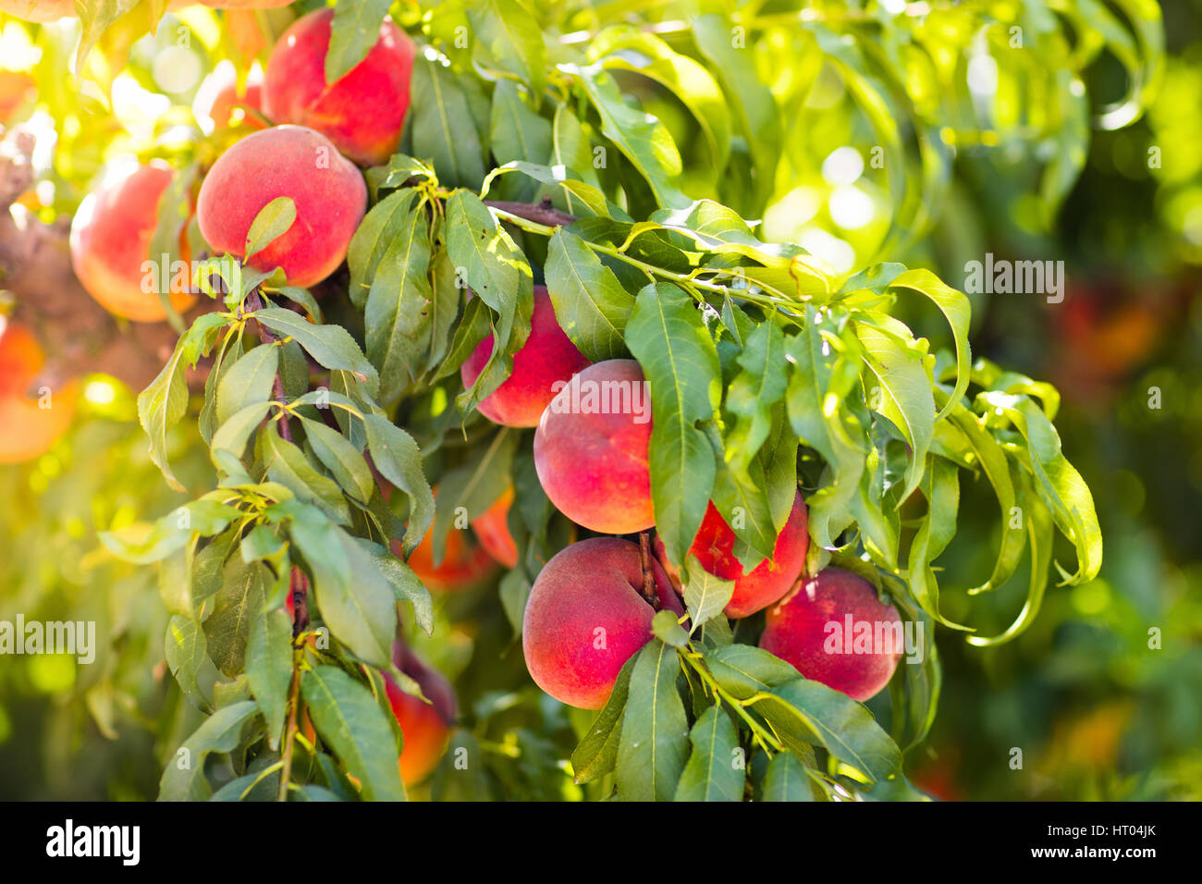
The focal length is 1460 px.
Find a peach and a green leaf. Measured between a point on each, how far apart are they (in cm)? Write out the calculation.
Peach: at (599, 448), depth ≈ 62.3 cm
Green leaf: at (677, 408), depth ≈ 58.3 cm
Offset in the image plane ≈ 3.5 cm
Depth offset = 62.3 - 58.3 = 4.0 cm
Total distance = √(offset in the image plane² + depth offset²) = √(3.5² + 4.0²) = 5.3 cm
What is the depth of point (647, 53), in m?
0.79
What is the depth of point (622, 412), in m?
0.62
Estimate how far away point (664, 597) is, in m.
0.67
